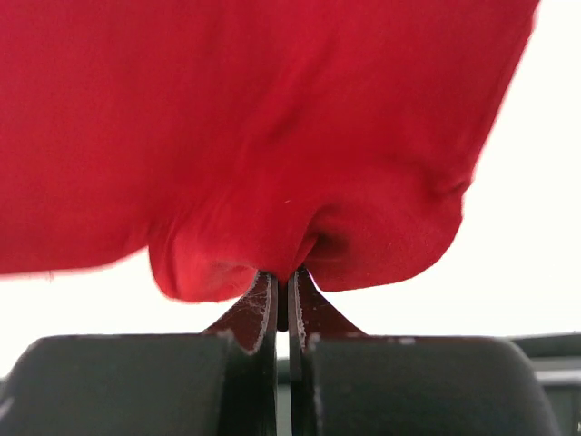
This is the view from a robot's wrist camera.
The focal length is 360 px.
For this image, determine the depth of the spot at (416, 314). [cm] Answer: 30.0 cm
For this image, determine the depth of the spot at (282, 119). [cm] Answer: 26.8 cm
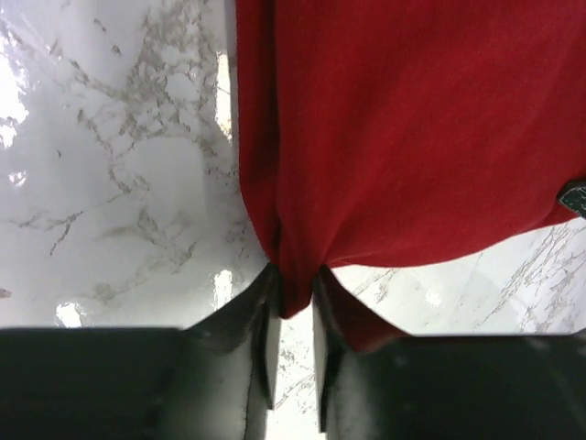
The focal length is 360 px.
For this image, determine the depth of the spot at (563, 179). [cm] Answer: 20.2 cm
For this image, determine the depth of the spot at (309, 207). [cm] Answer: 12.9 cm
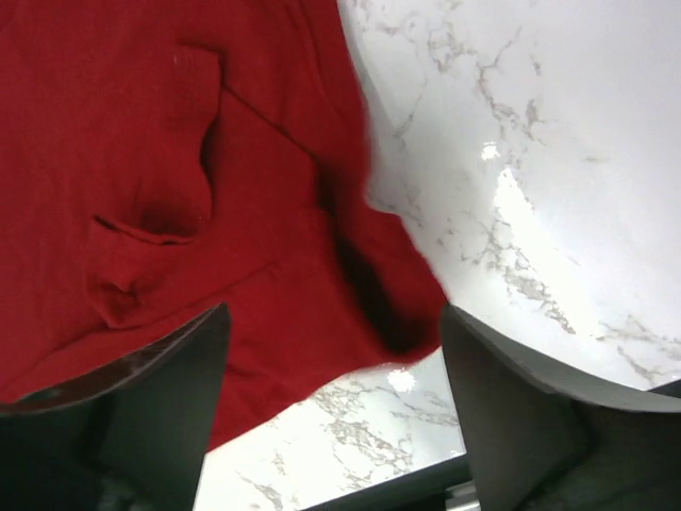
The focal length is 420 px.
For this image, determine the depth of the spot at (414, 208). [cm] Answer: 24.3 cm
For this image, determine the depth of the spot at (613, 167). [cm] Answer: 21.2 cm
